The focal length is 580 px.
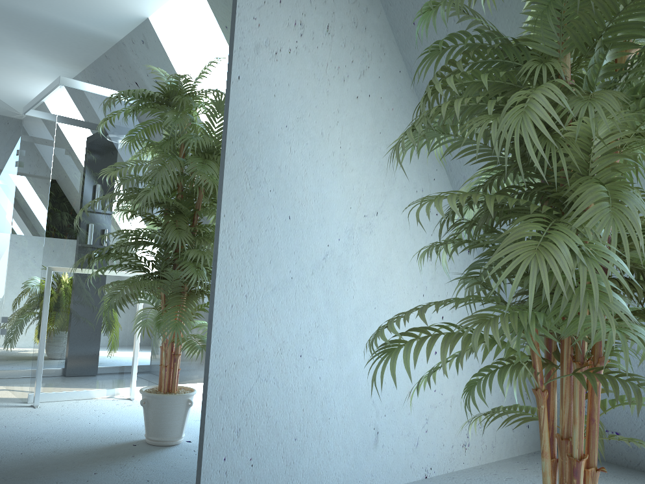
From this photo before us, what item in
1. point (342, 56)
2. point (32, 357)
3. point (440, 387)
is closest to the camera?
point (32, 357)

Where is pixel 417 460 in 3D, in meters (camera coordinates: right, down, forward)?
(0.42, 0.97, 2.56)

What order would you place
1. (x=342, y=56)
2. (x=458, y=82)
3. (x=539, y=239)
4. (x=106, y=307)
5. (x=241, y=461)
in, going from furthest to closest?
1. (x=342, y=56)
2. (x=241, y=461)
3. (x=106, y=307)
4. (x=458, y=82)
5. (x=539, y=239)

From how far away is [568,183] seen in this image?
1179 mm

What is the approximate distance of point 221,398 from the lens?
1.94 m

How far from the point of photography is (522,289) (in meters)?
1.54

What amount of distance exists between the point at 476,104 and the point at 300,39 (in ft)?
3.70

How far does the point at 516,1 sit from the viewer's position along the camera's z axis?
82.7 inches

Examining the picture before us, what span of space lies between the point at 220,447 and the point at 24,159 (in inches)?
43.1

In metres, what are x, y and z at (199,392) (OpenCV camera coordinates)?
(-0.41, 0.50, 1.91)

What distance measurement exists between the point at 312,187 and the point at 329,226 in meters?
0.17

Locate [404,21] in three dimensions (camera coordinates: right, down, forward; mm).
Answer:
(351, -941, 2459)

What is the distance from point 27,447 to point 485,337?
1.28 m

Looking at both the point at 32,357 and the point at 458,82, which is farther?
the point at 32,357

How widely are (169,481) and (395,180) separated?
148 cm

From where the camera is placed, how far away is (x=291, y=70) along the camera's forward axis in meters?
2.17

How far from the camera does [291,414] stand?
2126 millimetres

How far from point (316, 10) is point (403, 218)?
0.94m

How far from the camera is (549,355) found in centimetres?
140

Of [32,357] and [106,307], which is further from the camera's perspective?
[106,307]

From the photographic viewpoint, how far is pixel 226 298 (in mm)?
1965

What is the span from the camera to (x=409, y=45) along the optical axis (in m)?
2.51
